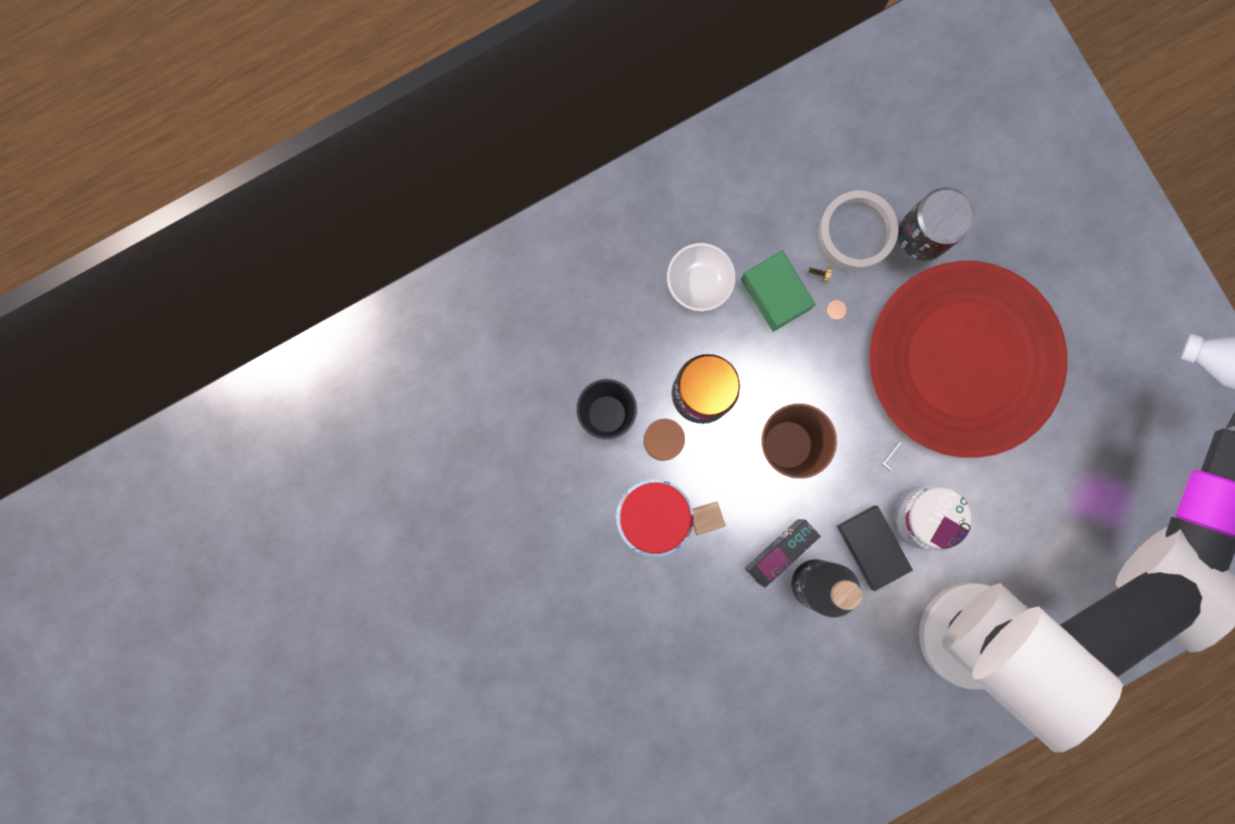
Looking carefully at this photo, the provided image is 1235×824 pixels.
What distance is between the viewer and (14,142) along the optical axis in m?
2.614

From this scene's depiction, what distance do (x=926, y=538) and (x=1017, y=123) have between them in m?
0.540

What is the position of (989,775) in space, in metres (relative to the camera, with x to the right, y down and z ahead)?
(0.664, 0.649, 2.547)

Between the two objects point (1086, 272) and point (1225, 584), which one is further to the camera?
point (1086, 272)

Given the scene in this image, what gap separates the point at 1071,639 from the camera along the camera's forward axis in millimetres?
1365

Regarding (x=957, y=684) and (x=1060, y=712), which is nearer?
(x=1060, y=712)

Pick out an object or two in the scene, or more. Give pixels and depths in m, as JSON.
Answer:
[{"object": "can", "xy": [936, 224], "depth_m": 1.636}, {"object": "box", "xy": [782, 552], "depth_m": 1.660}]

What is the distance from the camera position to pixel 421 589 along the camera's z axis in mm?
1726

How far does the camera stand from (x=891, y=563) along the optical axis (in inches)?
67.09

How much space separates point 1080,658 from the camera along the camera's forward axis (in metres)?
1.352

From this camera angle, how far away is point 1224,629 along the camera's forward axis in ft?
4.971

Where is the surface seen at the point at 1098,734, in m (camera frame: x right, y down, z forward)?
(0.861, 0.578, 2.553)

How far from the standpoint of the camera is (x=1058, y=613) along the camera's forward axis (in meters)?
1.729

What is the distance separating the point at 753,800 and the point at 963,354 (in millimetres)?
597

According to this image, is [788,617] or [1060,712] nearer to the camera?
[1060,712]

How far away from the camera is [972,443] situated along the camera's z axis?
1728mm

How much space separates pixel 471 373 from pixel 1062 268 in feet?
2.425

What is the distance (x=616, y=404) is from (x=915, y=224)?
414 mm
